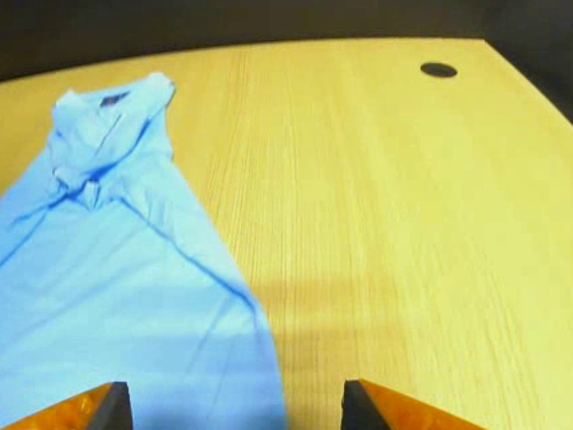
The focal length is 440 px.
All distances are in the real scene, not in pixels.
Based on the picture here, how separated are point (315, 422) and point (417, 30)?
67.5 centimetres

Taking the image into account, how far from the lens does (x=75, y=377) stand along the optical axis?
24.2 centimetres

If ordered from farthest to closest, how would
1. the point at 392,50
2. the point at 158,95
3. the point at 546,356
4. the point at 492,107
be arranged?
the point at 392,50
the point at 158,95
the point at 492,107
the point at 546,356

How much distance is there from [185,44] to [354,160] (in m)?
0.429

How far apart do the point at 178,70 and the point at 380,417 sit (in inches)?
24.45

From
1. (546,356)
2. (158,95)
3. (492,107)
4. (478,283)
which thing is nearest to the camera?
(546,356)

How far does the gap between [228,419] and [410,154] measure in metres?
0.310

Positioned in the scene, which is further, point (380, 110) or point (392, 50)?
point (392, 50)

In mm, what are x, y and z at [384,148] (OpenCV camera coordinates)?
(99, -74, 414)

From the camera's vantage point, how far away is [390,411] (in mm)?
119

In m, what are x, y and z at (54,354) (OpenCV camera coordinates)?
(-0.158, 0.113, 0.255)

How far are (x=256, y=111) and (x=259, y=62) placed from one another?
171mm

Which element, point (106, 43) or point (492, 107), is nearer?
point (492, 107)

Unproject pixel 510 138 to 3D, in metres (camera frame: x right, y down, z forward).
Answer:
(0.245, -0.089, 0.414)

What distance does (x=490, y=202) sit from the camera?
34.4cm

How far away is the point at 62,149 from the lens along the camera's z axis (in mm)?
444

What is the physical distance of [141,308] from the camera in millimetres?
285

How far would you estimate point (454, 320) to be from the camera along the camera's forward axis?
26.3 cm

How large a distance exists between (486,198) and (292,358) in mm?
226

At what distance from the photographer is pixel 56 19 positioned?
22.28 inches

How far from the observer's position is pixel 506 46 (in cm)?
63.3

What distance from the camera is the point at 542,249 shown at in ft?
0.982
